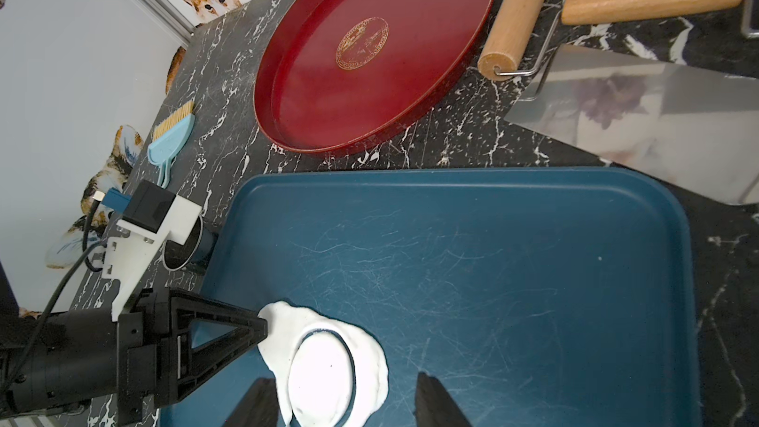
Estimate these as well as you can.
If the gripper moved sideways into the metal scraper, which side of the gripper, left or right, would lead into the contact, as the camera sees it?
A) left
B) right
B
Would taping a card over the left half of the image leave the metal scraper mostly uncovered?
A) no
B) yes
B
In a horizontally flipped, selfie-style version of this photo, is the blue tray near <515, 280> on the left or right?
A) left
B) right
A
